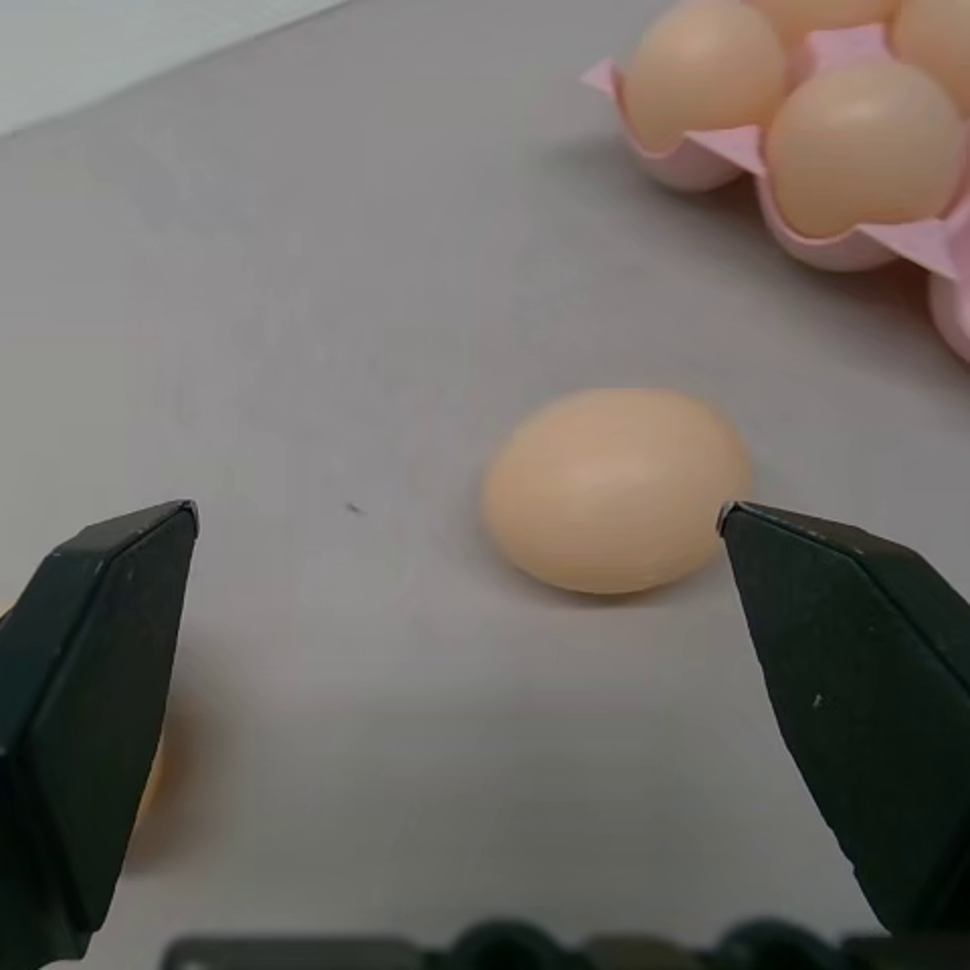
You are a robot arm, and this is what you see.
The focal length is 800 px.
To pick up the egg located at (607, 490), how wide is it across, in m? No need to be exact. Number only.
0.05
